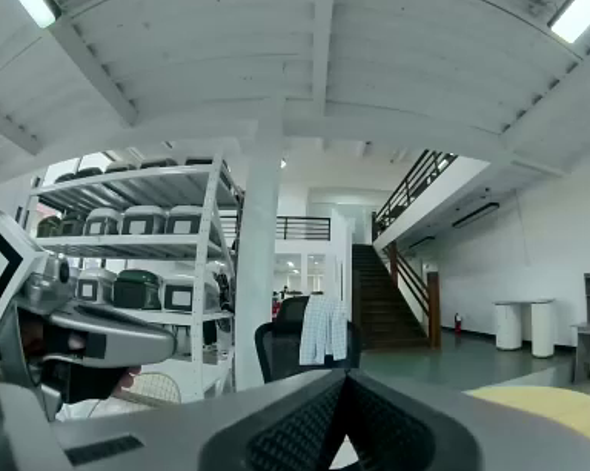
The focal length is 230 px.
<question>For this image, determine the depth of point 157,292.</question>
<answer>141 cm</answer>
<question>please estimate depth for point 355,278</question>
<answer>343 cm</answer>
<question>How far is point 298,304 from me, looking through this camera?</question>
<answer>105 cm</answer>
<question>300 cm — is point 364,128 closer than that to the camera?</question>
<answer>Yes</answer>
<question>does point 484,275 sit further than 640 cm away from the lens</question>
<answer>No</answer>
